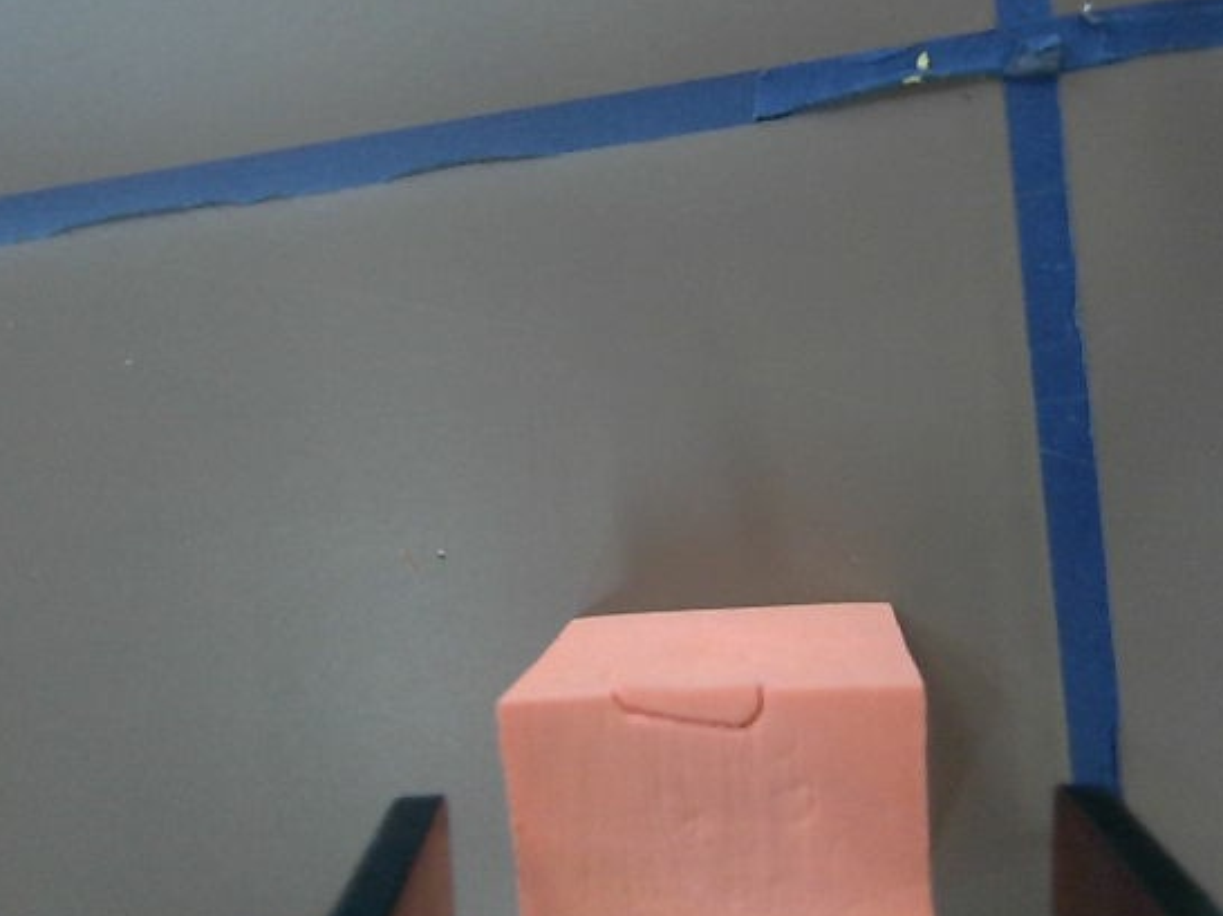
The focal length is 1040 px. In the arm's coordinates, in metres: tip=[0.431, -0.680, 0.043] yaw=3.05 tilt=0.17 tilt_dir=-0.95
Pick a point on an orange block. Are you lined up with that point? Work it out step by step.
Orange block: pixel (715, 767)
Where the gripper would land: (745, 818)
Offset right in the picture ≈ -0.003 m
Offset up in the picture ≈ 0.015 m
Picture right, in the arm's axes = (cos(yaw), sin(yaw)) = (cos(3.05), sin(3.05)) = (-0.996, 0.091)
Picture up, in the arm's axes = (-sin(yaw), cos(yaw)) = (-0.091, -0.996)
Move = offset right × picture right + offset up × picture up = -0.003 × (-0.996, 0.091) + 0.015 × (-0.091, -0.996) = (0.002, -0.015) m
Target = tip + move = (0.431, -0.680) + (0.002, -0.015) = (0.433, -0.695) m
Length of the move = √(0.002² + (-0.015)²) = 0.015 m
Lined up (within 0.02 m)? 0.015 < 0.02, so yes
